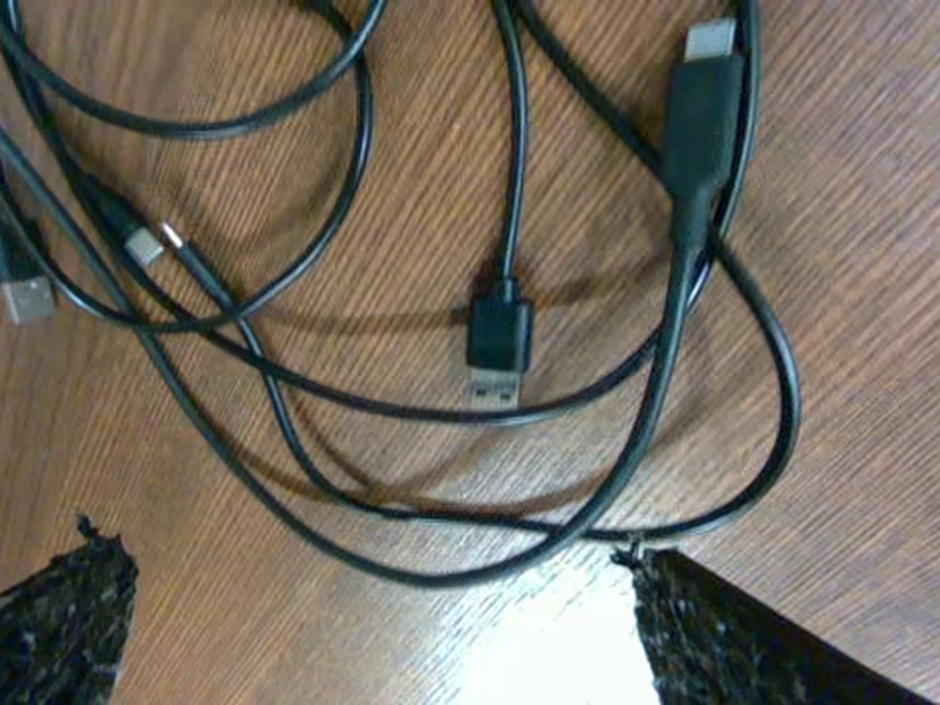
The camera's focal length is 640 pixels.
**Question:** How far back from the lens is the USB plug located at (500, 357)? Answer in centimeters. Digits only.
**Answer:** 14.6

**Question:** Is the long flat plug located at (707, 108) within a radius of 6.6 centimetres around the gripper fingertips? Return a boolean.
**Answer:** false

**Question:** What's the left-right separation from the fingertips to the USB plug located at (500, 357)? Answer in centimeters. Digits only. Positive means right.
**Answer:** +2.4

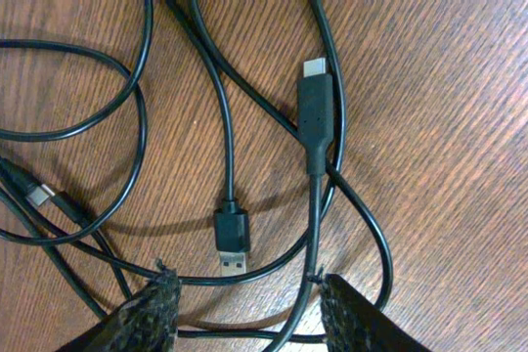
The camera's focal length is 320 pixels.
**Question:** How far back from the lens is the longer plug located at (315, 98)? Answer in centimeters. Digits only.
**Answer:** 10.8

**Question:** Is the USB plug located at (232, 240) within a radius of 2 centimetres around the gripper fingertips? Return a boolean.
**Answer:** false

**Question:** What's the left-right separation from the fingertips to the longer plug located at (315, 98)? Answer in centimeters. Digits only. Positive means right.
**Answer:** +2.1

